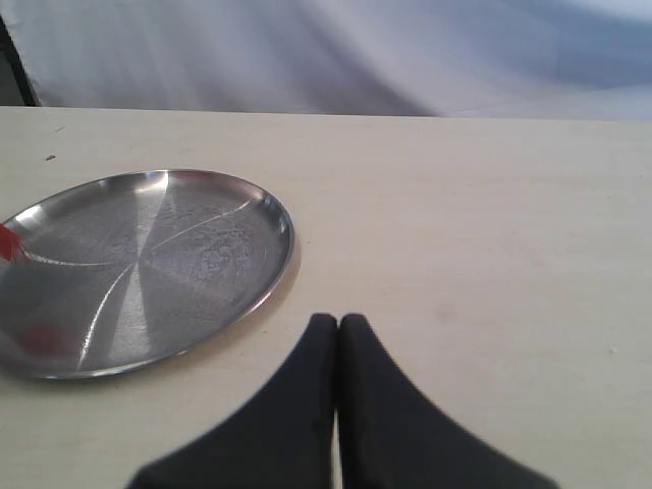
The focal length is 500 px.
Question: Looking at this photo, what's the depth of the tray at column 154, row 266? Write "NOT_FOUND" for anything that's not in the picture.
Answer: Approximately 0.392 metres.

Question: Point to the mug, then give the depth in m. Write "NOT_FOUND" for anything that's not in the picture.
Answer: NOT_FOUND

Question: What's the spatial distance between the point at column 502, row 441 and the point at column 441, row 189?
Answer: Approximately 0.257 metres.

